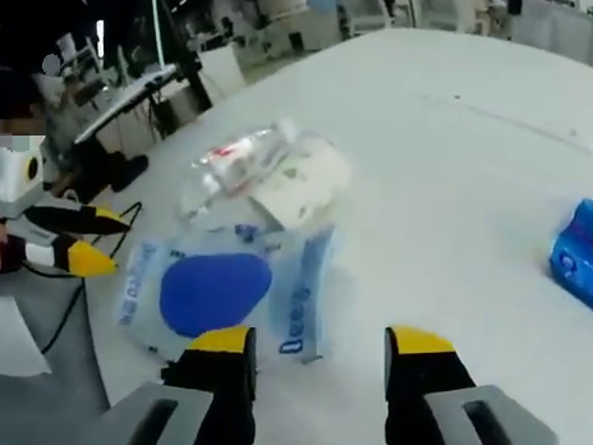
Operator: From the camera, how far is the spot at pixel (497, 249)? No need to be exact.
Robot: About 17 cm.
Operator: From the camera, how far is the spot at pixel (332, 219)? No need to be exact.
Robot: About 25 cm.
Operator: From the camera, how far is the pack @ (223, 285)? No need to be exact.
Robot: About 19 cm.
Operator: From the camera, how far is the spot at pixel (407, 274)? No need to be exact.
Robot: About 19 cm.
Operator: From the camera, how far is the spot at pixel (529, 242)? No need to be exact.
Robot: About 16 cm.
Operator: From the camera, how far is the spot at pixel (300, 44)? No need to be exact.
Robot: About 392 cm.
